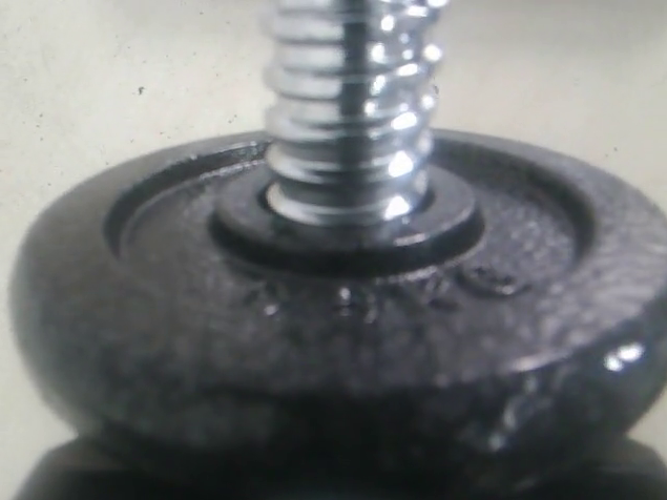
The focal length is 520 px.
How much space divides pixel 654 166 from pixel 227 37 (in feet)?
0.686

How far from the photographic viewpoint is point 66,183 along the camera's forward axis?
0.246 metres

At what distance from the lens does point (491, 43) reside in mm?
246

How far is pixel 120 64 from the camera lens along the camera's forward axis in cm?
25.0

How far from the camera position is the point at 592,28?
0.803ft

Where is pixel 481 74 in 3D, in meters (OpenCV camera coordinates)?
(0.071, -0.084, 0.245)

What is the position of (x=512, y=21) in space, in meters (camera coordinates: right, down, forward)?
(0.086, -0.110, 0.247)

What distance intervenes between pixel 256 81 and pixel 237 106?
15 mm

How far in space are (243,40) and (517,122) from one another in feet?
0.449

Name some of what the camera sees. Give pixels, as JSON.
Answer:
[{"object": "threaded rod", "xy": [350, 103]}]

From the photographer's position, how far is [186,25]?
25.0 cm

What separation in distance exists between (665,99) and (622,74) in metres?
0.023

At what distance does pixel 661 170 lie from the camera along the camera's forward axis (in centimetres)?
23.7

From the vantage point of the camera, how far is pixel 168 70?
24.9 cm

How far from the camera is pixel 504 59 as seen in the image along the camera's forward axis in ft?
0.804
